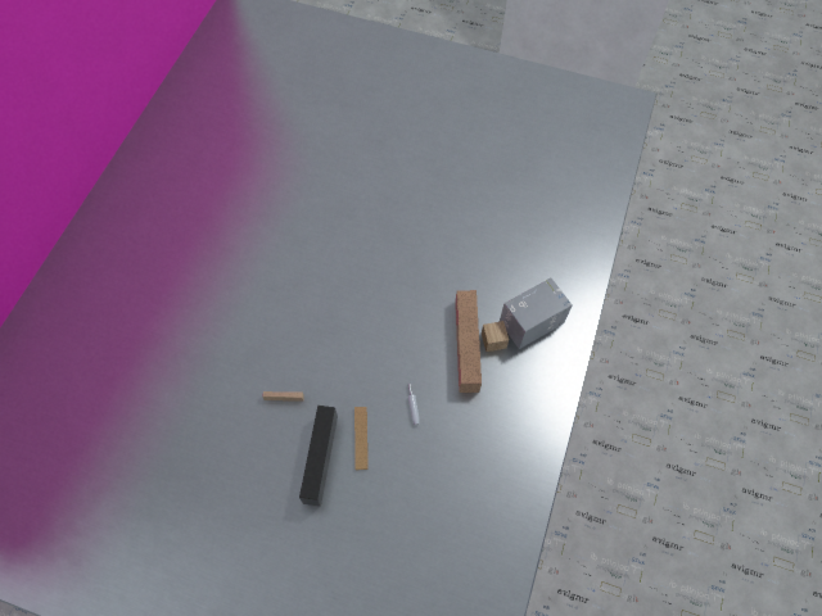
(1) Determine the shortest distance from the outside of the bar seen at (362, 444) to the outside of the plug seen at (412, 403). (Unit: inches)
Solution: Around 2.2 inches
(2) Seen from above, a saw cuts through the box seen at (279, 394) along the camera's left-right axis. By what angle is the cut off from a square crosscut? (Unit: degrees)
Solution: Around 90°
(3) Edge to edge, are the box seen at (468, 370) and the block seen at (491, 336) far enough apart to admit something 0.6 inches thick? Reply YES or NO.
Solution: NO
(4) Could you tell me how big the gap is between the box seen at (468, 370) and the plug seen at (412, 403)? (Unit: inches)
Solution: Around 2.3 inches
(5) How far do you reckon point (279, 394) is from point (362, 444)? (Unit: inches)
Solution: Around 5.1 inches
